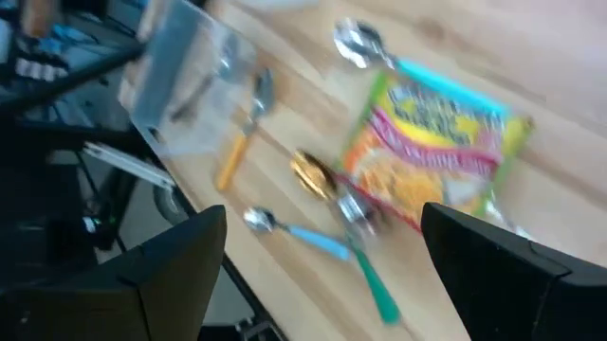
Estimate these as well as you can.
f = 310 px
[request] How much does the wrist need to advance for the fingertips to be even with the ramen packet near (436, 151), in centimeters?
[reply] About 13.4 cm.
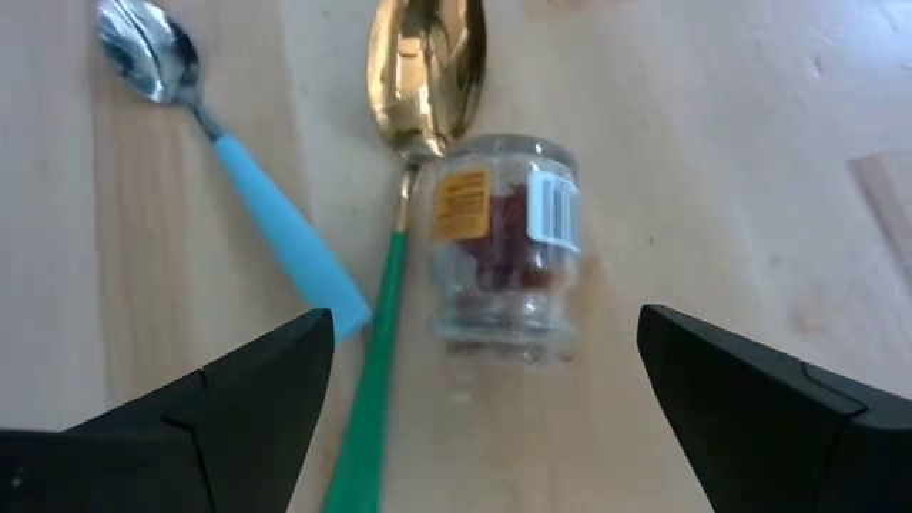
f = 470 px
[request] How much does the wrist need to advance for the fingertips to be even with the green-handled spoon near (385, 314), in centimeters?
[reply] About 3.4 cm.
